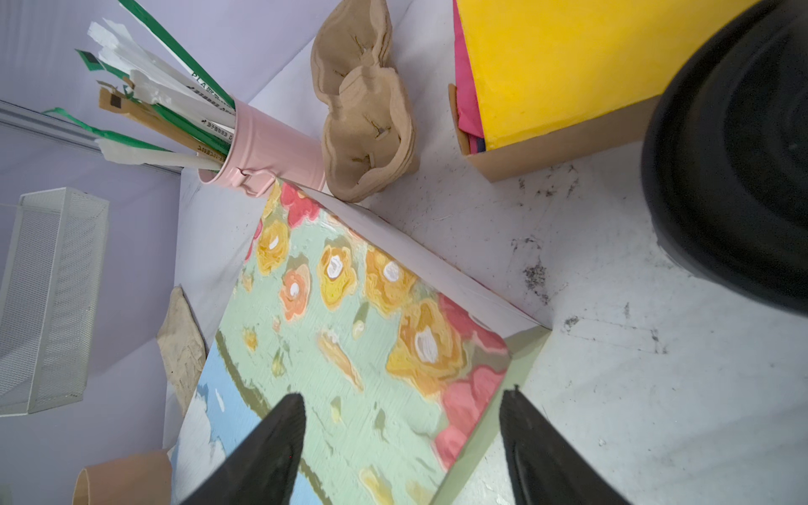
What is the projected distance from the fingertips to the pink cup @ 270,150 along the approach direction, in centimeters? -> about 25.6 centimeters
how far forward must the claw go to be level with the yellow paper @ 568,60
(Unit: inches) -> about 5.4 inches
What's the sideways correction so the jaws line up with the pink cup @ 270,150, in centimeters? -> 13.5 centimeters to the left
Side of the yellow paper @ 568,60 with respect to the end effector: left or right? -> right
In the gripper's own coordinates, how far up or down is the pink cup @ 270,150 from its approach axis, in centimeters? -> 3.5 centimeters up
